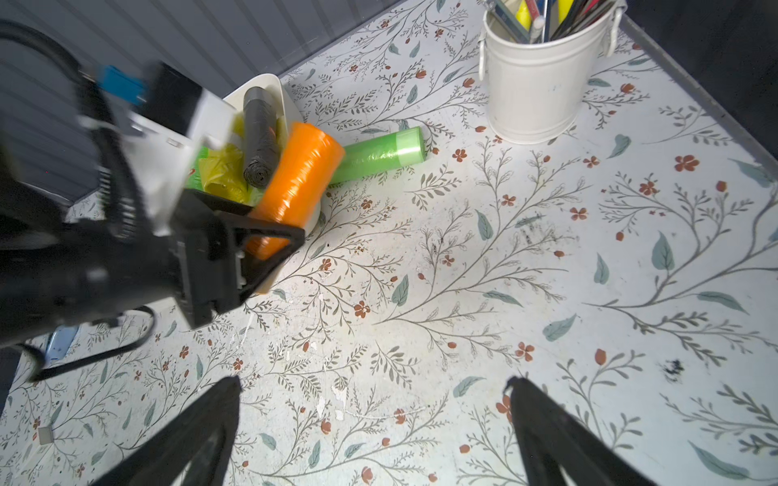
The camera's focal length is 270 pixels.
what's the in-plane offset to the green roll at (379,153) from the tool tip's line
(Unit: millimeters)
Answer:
Right 0 millimeters; up 26 millimeters
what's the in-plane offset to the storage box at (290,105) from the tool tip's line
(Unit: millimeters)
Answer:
Left 128 millimeters; up 72 millimeters
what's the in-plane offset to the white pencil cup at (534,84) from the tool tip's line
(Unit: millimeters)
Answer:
Right 136 millimeters; up 94 millimeters
